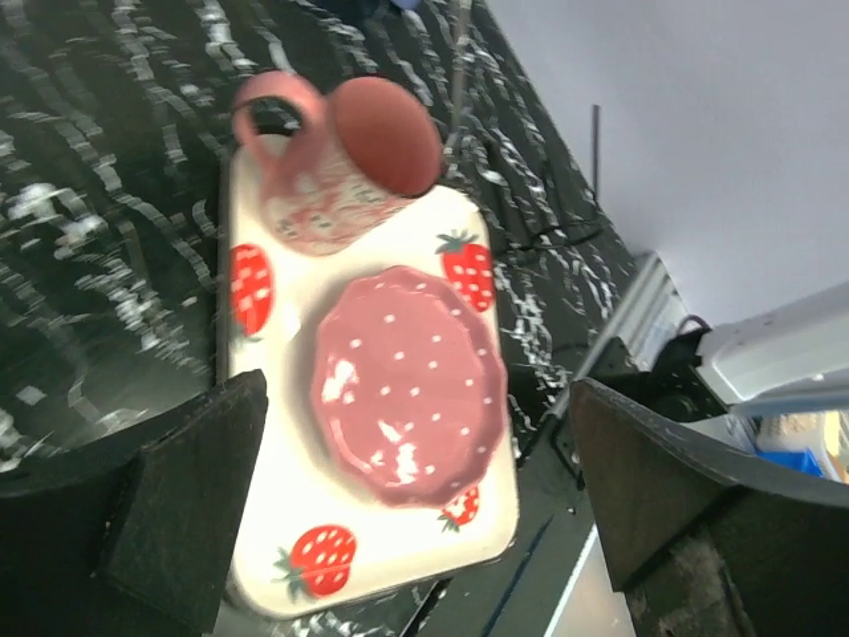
- Should the end effector go left or right so it's aligned with the strawberry tray located at (320,544)?
- left
- Give the distance from the end effector fingertips to the pink mug located at (364,155). No need to be exact. Spell it out.
- eight inches
- Compute the depth of the strawberry tray located at (320,544) in camera coordinates. No need to be exact. Spell it out.
- fourteen inches
- How much space is there between your fingertips and the pink dish located at (407,377)? No need to be exact. Spell it out.
- eleven inches
